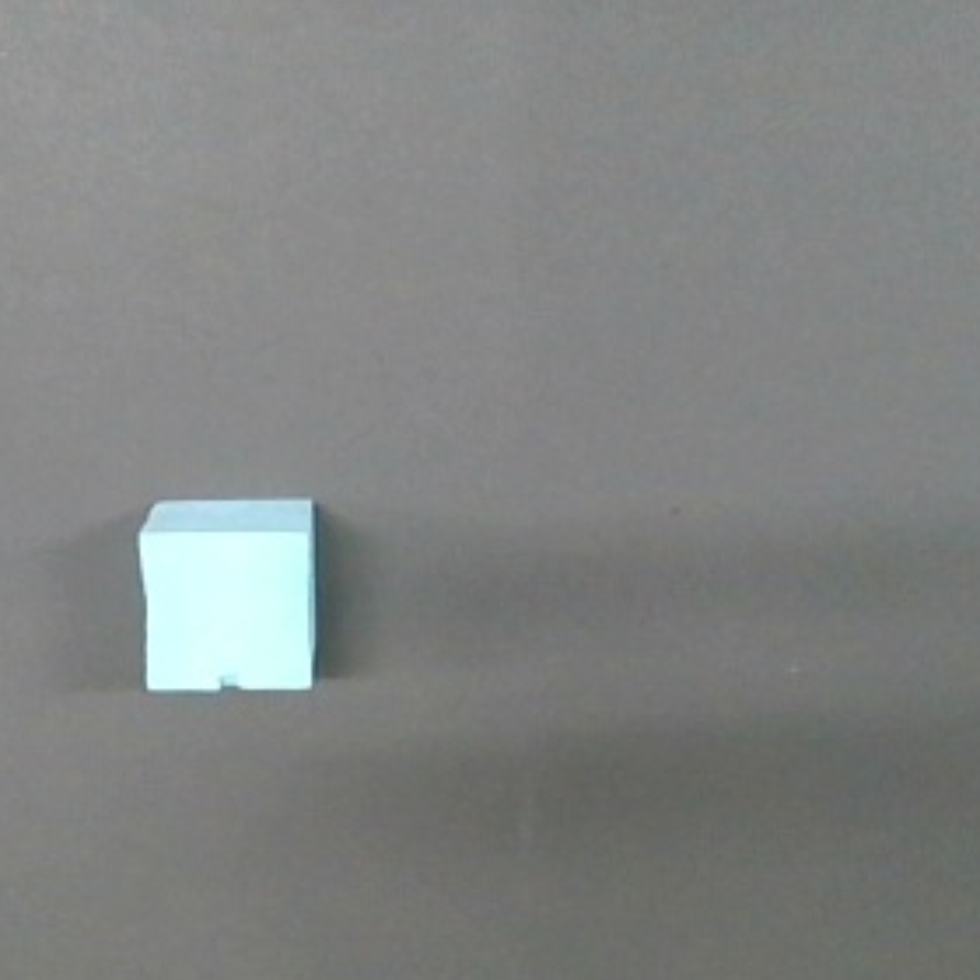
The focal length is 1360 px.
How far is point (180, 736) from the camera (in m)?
0.57
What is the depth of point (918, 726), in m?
0.56
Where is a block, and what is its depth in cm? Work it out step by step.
Position in the image: (222, 561)
Opposite edges: (145, 597), (313, 593)
Span in the image = sqrt((313 - 145)^2 + (597 - 593)^2) = 168 px
Physical span ≈ 6.0 cm
Distance = focal length * physical span / span in the image = 1360 * 6.0 / 168 = 48.6 cm
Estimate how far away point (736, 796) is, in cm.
57.2
